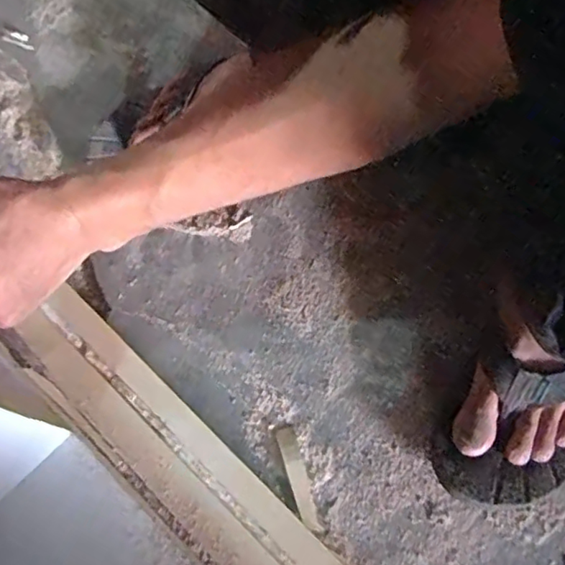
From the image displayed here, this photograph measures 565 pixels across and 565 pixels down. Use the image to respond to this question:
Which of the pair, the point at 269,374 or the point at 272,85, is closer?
the point at 272,85

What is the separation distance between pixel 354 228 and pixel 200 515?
0.27m

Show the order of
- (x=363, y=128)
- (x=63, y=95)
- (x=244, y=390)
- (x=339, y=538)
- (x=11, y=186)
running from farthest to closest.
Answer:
(x=63, y=95), (x=244, y=390), (x=339, y=538), (x=11, y=186), (x=363, y=128)

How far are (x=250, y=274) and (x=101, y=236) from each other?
17.2 centimetres

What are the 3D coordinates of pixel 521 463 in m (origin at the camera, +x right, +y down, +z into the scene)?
(0.177, 0.134, 0.418)

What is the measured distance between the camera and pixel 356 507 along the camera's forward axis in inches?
16.91

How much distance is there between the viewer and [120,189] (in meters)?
0.33

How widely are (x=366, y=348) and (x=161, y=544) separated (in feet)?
0.70

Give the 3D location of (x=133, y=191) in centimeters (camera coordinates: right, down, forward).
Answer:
(-8.5, -5.2, 33.4)

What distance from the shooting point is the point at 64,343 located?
0.45 meters

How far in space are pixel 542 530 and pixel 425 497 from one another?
89mm

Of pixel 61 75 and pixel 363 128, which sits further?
pixel 61 75

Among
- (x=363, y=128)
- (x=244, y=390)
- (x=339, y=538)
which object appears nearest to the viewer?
(x=363, y=128)

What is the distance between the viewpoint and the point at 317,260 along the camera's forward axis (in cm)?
50.6

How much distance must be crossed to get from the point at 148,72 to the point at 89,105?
6.8 cm

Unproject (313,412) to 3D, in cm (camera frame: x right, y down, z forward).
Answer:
(2.5, 10.4, 45.7)

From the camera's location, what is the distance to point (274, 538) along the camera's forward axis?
39.7 centimetres

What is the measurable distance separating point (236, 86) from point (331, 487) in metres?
0.29

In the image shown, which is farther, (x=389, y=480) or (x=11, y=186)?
(x=389, y=480)

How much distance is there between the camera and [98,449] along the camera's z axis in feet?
1.37

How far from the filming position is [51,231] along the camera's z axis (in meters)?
0.33

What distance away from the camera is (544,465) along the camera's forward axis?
41.8cm

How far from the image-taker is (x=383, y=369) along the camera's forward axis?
0.47 m
